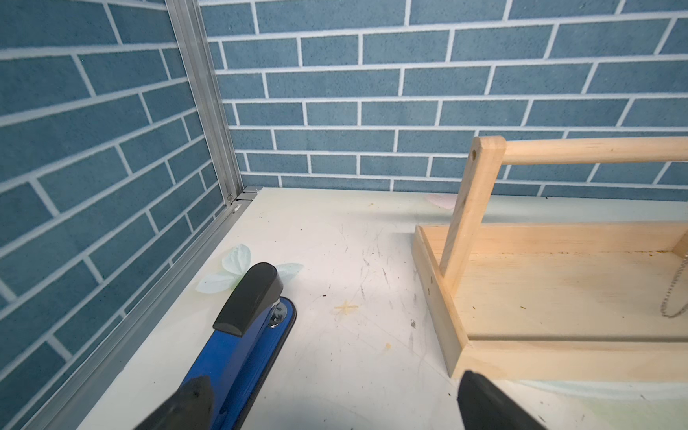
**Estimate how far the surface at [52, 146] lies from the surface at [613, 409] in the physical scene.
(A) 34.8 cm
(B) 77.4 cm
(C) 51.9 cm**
C

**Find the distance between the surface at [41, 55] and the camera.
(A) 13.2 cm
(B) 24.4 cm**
B

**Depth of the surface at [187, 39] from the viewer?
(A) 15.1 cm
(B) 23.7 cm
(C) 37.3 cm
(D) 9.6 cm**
C

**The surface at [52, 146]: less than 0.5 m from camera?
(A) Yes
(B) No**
A

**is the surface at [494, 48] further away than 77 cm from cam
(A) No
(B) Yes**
A

